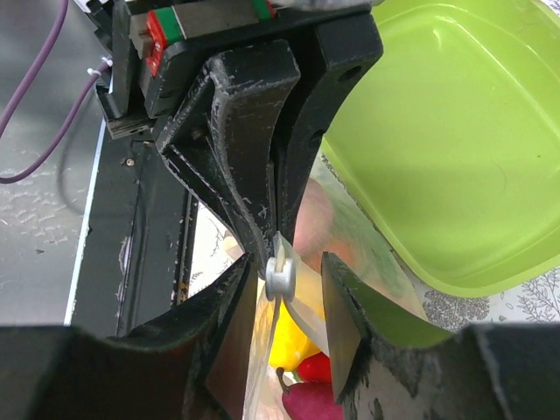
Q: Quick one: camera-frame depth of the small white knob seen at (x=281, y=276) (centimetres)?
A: 14.4 centimeters.
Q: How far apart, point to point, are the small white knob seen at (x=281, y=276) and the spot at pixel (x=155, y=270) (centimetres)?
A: 33.9 centimeters.
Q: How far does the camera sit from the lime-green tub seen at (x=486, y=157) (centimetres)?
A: 43.1 centimeters.
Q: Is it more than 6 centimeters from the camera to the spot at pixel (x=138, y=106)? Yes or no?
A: Yes.
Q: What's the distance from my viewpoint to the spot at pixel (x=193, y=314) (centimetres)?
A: 8.6 centimeters.
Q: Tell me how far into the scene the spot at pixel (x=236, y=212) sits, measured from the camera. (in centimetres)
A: 16.4 centimeters.
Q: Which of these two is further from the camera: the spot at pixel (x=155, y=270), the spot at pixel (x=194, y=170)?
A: The spot at pixel (x=155, y=270).
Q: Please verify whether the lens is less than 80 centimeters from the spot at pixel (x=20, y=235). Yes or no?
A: Yes.
